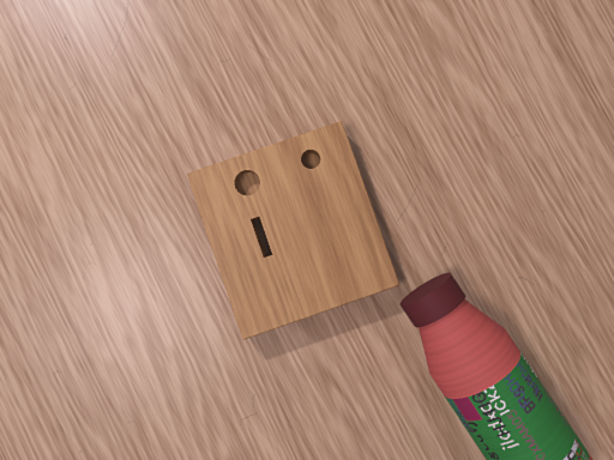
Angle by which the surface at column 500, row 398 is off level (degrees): 7
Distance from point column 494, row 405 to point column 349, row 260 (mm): 96
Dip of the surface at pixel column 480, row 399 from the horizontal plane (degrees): 28
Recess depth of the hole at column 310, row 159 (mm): 11
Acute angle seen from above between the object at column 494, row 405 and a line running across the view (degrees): 57
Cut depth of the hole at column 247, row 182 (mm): 8
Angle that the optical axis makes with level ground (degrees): 87
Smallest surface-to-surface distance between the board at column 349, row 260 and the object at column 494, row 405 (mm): 7
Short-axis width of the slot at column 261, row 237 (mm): 5
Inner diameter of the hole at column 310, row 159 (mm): 10
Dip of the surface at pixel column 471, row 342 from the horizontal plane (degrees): 21
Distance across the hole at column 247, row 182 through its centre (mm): 14
